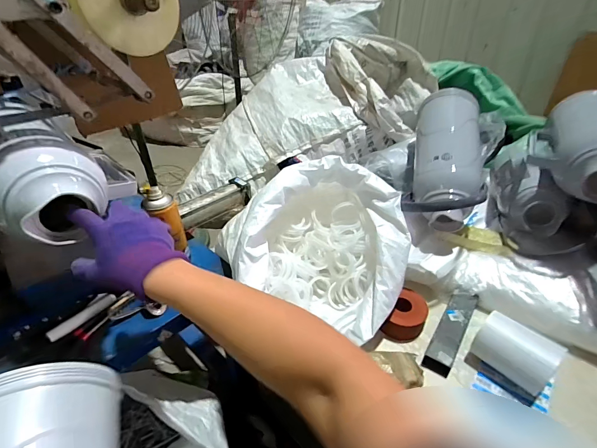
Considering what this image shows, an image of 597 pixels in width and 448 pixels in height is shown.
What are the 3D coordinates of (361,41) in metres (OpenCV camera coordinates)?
(0.244, -0.703, 1.248)

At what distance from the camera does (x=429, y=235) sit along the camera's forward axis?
74.5 cm

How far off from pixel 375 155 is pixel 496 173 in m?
0.353

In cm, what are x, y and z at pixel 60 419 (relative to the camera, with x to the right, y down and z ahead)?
(-26.8, 22.0, 37.4)

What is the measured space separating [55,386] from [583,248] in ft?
2.884

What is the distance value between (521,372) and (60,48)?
933 mm

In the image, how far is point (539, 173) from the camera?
2.287ft

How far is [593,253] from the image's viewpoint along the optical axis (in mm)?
628

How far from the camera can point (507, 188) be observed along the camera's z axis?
0.745m

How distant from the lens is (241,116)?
1.089 meters

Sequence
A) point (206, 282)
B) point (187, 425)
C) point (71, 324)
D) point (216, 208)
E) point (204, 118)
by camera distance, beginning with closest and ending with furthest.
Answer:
point (206, 282), point (71, 324), point (187, 425), point (216, 208), point (204, 118)

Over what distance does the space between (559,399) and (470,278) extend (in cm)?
23.8

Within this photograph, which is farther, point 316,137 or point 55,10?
point 316,137

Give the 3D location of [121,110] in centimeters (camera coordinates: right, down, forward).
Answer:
(-36.1, -23.2, 67.0)

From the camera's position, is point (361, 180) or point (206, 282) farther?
point (361, 180)

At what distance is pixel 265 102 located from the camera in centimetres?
107.1

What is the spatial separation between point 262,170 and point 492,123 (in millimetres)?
667

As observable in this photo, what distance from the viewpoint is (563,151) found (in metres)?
0.640

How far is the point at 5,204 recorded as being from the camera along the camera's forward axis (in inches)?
15.64

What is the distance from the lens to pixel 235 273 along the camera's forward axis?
1.910 feet

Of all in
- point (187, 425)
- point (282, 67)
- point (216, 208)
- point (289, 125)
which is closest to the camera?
point (187, 425)

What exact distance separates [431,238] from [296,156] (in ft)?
1.473

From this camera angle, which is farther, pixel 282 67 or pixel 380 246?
pixel 282 67
